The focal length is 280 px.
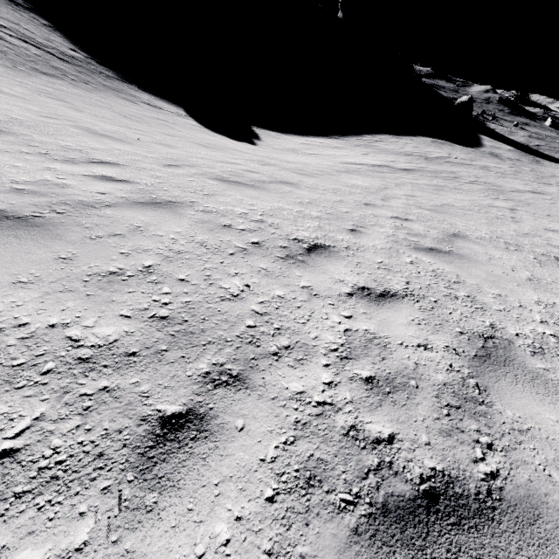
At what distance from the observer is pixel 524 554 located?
51.1 inches

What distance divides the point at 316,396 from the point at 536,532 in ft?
4.01

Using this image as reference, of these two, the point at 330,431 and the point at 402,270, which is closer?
the point at 330,431

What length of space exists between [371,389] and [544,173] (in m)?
41.1

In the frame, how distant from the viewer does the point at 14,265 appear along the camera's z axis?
2.11m

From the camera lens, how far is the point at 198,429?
147 centimetres

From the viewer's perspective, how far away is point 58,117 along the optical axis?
7.49 metres

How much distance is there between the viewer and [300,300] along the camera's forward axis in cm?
268

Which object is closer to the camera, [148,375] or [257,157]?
[148,375]

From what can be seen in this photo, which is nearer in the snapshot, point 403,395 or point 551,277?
point 403,395

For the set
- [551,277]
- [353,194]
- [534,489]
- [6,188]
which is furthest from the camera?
[353,194]

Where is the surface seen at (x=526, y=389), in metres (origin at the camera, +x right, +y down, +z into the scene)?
(1.99, 0.89, 2.26)

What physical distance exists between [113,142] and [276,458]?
7918 millimetres

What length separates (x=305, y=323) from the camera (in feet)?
7.86

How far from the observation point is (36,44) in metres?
18.3

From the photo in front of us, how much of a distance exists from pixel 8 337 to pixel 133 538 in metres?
1.33

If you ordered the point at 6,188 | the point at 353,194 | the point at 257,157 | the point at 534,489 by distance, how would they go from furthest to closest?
the point at 257,157 > the point at 353,194 > the point at 6,188 > the point at 534,489

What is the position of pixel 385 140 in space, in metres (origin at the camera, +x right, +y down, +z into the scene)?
(11.29, -14.82, 29.73)

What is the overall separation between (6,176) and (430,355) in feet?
16.5

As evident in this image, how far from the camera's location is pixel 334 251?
382cm

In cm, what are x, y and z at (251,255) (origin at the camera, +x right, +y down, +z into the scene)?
(-31, -27, 316)

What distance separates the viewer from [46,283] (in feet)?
6.69

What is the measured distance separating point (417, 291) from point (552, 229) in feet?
29.1
